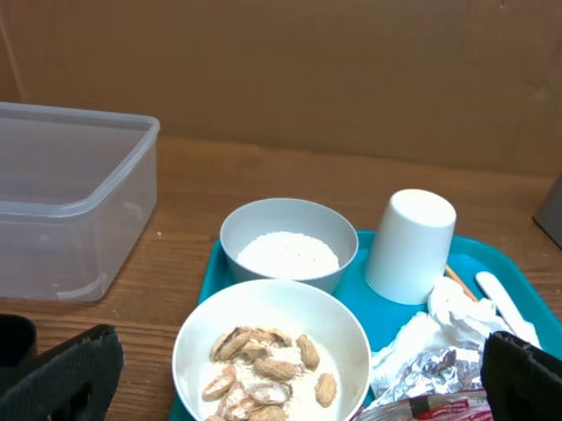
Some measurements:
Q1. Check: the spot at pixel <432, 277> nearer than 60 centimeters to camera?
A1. yep

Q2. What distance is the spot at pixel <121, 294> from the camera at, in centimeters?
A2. Close to 32.5 centimeters.

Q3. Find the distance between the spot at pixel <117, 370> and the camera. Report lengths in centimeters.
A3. Depth: 9.7 centimeters.

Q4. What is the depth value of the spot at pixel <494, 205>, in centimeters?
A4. I'd estimate 51.0 centimeters.

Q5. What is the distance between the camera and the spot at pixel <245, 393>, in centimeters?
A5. The spot at pixel <245, 393> sits about 24.5 centimeters away.

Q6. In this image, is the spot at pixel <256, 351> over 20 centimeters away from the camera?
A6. yep

